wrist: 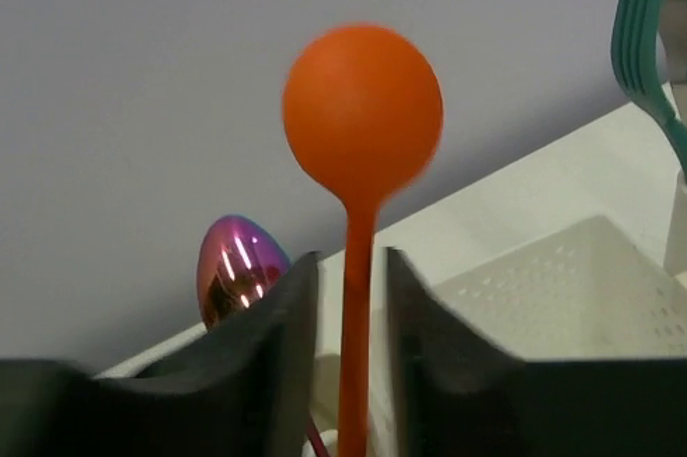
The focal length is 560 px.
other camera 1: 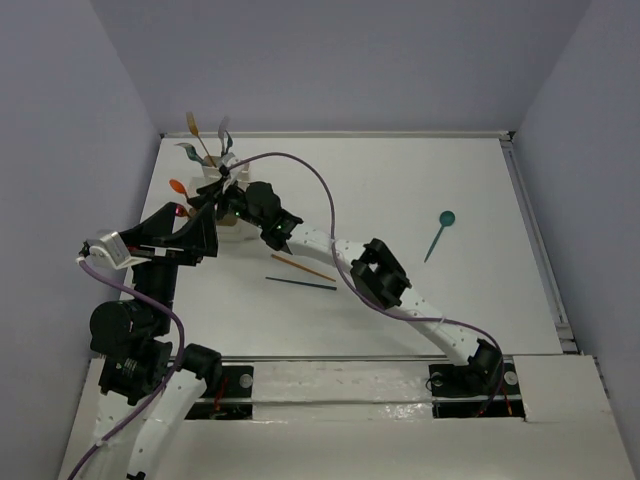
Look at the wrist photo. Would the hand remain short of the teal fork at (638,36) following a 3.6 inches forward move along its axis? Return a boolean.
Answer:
false
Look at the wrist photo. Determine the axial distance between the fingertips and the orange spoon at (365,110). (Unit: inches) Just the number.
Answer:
0.7
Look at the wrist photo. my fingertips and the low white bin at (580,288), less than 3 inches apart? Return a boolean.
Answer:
false
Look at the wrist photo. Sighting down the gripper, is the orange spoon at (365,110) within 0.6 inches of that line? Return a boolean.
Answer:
false
